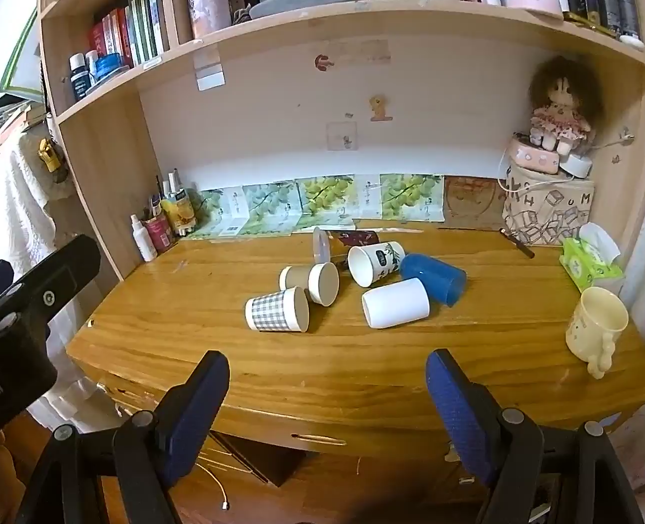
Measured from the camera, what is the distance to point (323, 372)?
1.313ft

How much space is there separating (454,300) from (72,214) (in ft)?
2.77

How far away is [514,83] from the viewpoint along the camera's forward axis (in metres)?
0.49

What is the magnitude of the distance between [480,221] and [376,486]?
0.87 meters

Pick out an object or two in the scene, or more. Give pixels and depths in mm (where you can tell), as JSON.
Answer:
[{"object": "tissue pack", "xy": [591, 261], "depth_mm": 389}, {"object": "doll", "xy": [561, 114], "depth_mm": 419}, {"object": "pen holder", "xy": [160, 219], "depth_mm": 730}, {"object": "cream mug", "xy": [596, 326]}, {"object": "white leaf-print cup", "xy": [377, 262], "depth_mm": 498}, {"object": "blue cup", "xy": [434, 277], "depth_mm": 445}]

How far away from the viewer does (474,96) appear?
0.53 metres

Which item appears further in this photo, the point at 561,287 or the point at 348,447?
the point at 561,287

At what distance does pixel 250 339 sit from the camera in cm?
46.8

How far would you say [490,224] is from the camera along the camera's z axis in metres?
0.65

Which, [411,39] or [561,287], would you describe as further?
[411,39]

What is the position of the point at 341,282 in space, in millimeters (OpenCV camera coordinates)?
(35, 37, 552)

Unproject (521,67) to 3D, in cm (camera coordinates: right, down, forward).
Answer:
(42.6, -42.7, 46.0)

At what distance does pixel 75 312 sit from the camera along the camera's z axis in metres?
0.59

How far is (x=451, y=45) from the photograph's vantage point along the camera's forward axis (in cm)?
48.0

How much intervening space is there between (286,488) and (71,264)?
1070mm

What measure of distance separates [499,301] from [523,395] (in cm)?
18.4

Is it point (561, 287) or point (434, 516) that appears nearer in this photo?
point (561, 287)

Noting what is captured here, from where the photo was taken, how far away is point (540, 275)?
482mm
